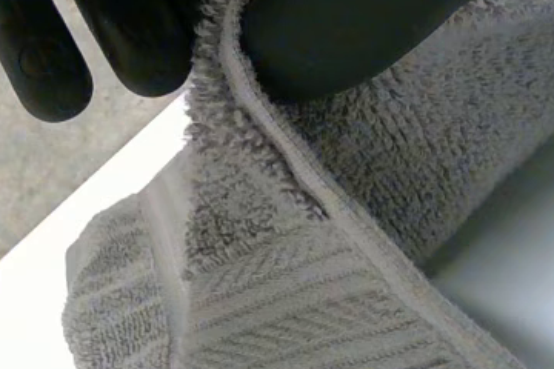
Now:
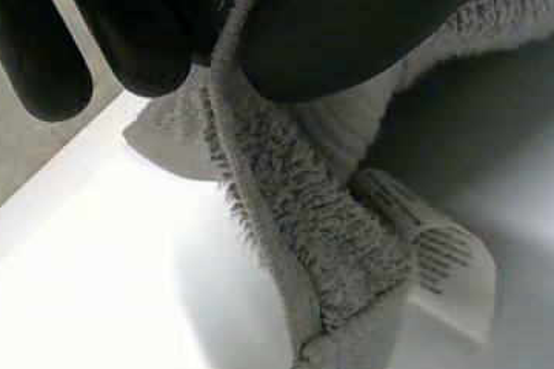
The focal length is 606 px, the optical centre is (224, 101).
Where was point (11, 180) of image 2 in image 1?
out of view
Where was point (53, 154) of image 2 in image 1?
out of view
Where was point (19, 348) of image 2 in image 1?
out of view
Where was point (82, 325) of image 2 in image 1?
out of view
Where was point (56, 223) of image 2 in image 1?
out of view
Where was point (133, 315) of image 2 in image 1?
out of view
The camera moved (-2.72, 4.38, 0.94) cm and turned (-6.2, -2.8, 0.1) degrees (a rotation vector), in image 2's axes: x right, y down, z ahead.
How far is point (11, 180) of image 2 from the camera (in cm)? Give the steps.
In image 1: out of view, so can't triangulate
Estimated depth ≈ 60.7 cm
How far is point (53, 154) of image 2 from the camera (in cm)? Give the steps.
In image 1: out of view, so can't triangulate
Estimated depth ≈ 61.4 cm
